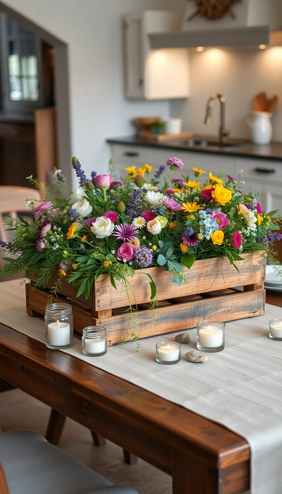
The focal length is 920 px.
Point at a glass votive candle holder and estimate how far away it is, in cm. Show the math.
Location: (58, 326)
Endpoints: (58, 303), (59, 347)
Span in pixels = sqrt((59 - 58)^2 + (347 - 303)^2) = 44 px
Actual span ≈ 11.9 cm
Distance = focal length * actual span / span in pixels = 920 * 11.9 / 44 = 248.8 cm
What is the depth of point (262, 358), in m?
2.41
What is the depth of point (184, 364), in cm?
239.3
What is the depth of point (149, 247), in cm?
249.3
